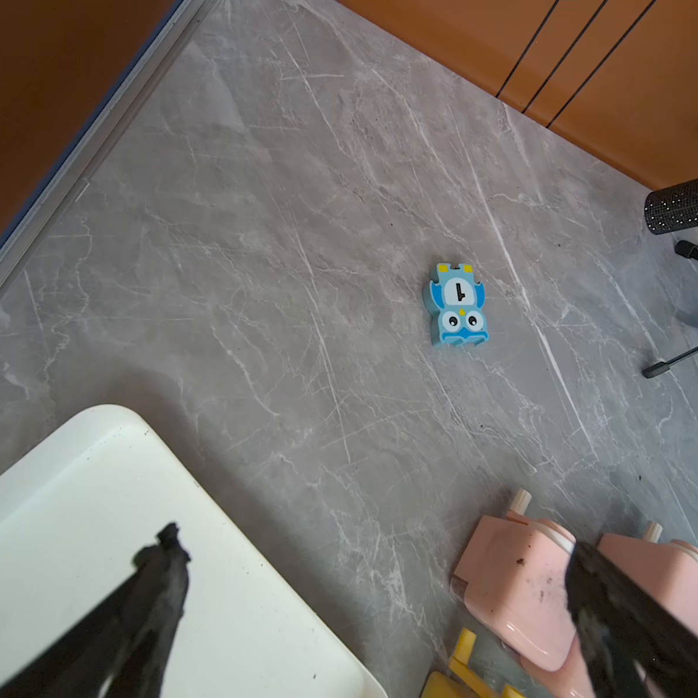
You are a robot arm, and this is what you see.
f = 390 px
[request] What would you say the width of the blue owl block is? Measure in cm. Reply in plain English.
[reply] I'd put it at 5.4 cm.
[request] How far away does the blue owl block sit from the point where this was shot? Measure in cm. Reply in plain English.
[reply] The camera is 35.0 cm from the blue owl block.
